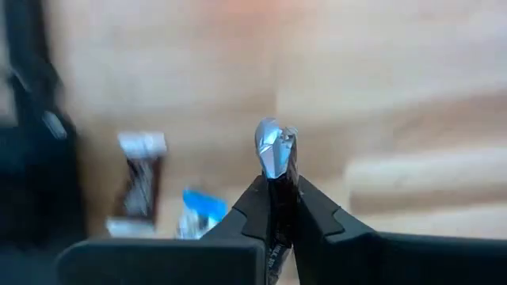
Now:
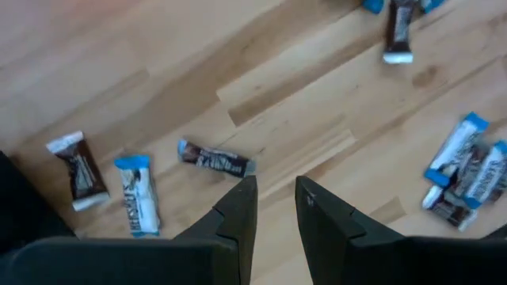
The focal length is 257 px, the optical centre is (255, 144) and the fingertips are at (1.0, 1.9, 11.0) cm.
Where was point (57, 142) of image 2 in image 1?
[134, 139]
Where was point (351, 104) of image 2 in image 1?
out of view
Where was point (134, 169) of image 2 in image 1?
[201, 213]
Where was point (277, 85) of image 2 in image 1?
[428, 190]
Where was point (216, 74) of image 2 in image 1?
[354, 142]
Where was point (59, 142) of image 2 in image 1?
[137, 140]
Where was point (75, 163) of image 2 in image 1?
[139, 173]
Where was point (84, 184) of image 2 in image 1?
[135, 202]
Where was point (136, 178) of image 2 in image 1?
[199, 225]
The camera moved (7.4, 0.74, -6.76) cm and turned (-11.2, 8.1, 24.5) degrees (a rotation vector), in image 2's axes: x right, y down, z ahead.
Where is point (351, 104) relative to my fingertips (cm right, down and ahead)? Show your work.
Match in image 1: out of view, so can't triangulate
Estimated depth ≈ 29.3 cm
Right of the camera = (x − centre x) × depth ÷ focal length = (351 − 255) × 29.3 ÷ 257 = 10.9 cm
Down from the camera = (y − centre y) × depth ÷ focal length = (104 − 144) × 29.3 ÷ 257 = -4.6 cm
Offset = (right, down, depth) − fingertips = (10.9, -4.6, 29.3) − (1.0, 1.9, 11.0) = (9.9, -6.5, 18.3) cm
Between the fingers? no
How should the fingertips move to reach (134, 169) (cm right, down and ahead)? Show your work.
Match in image 1: (201, 213)
Lens distortion: small
With the camera's turn undone = (201, 213) rotated by (11.2, -8.1, -24.5) degrees = (189, 187)
Shift in x = 189 − 134 = 55 px
Pixels from centre = 189 − 255 = -66 px
Depth = (focal length × move right − pixels from centre × move ahead) ÷ shift = (257 × 7.4 − (-66) × (-6.76)) ÷ 55 = (1901.8 − 446.16) ÷ 55 = 1455.64 ÷ 55 = 26.5 cm
Right of the camera = (x − centre x) × depth ÷ focal length = (134 − 255) × 26.5 ÷ 257 = -12.5 cm
Down from the camera = (y − centre y) × depth ÷ focal length = (169 − 144) × 26.5 ÷ 257 = 2.6 cm
Offset = (right, down, depth) − fingertips = (-12.5, 2.6, 26.5) − (1.0, 1.9, 11.0) = (-13.5, 0.7, 15.5) cm
Between the fingers? no
